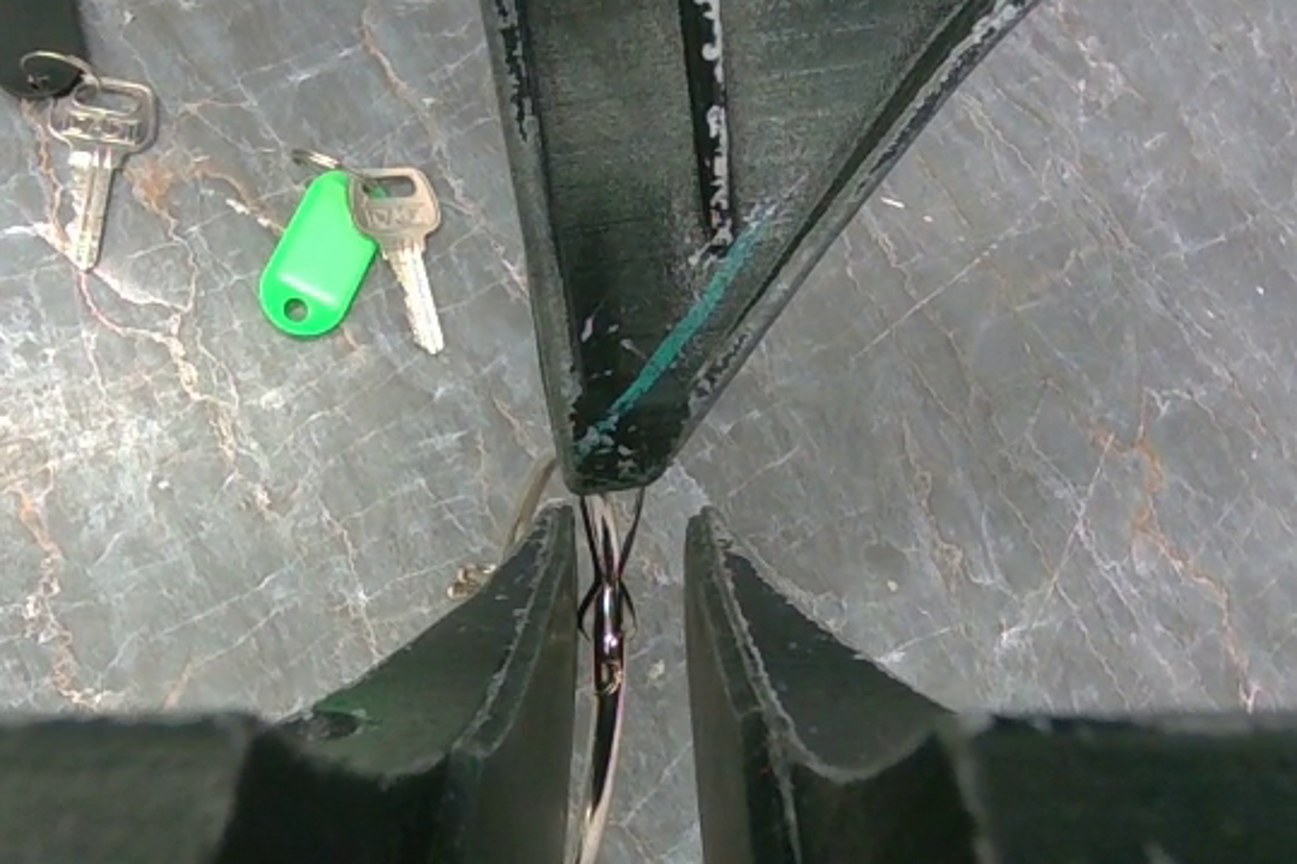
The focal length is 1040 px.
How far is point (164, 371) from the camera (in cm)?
25.5
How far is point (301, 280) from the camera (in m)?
0.265
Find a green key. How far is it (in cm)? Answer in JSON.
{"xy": [326, 256], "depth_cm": 26.9}
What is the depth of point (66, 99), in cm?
26.4
